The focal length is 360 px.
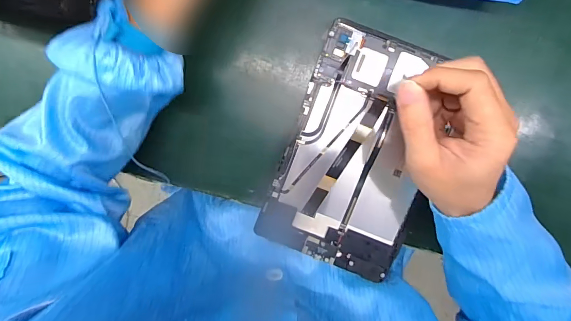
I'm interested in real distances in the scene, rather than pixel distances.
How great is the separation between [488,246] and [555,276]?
0.092 metres

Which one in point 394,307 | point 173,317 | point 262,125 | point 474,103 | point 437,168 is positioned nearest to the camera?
point 474,103

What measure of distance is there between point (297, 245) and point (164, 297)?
14.0 cm

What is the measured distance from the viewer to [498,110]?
229 millimetres

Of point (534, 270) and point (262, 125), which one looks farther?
point (262, 125)

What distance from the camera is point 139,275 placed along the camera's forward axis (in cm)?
32.1

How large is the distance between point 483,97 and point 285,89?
21.6 cm

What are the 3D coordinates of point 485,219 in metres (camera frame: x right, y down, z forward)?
(0.159, 0.046, 0.280)

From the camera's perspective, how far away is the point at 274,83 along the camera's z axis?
399 mm

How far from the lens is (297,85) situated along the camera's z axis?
1.296ft

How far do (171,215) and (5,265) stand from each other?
161 millimetres

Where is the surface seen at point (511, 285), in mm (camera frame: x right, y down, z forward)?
(197, 108, 306)

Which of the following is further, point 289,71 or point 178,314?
point 289,71

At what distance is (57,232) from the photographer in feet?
1.012

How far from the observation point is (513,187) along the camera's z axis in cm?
29.1

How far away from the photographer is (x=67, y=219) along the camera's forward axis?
310 millimetres

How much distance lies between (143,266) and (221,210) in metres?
0.153

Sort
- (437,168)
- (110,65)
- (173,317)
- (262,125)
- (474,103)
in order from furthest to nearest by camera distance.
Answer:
(262,125), (173,317), (110,65), (437,168), (474,103)

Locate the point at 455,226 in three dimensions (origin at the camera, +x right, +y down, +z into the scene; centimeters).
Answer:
(14.1, 5.4, 29.2)

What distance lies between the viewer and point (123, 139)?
344 millimetres

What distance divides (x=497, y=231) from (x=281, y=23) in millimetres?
291

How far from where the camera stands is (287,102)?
0.400 m

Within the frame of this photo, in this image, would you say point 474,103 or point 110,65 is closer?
point 474,103
